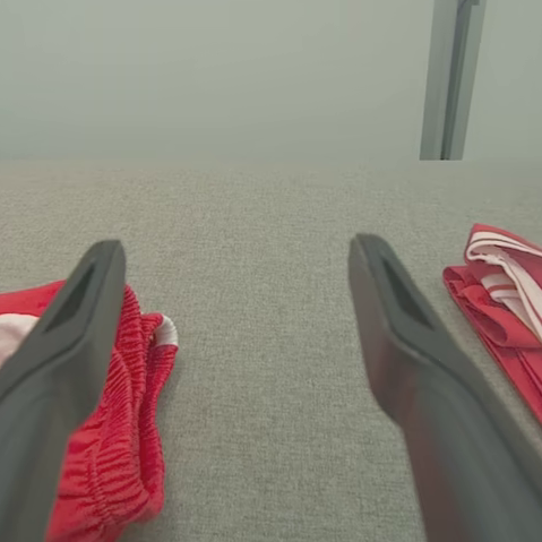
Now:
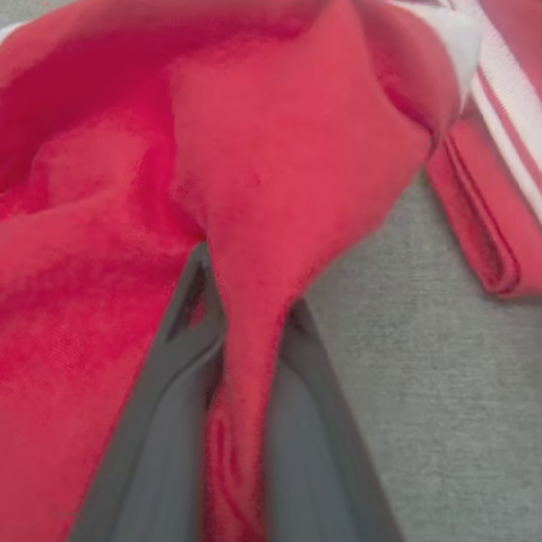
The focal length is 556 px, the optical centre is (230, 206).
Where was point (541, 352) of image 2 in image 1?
out of view
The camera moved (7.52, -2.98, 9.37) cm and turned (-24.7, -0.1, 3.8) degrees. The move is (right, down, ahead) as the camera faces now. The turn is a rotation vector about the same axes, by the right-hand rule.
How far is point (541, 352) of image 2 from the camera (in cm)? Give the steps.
Match in image 1: out of view, so can't triangulate
Depth ≈ 15.3 cm
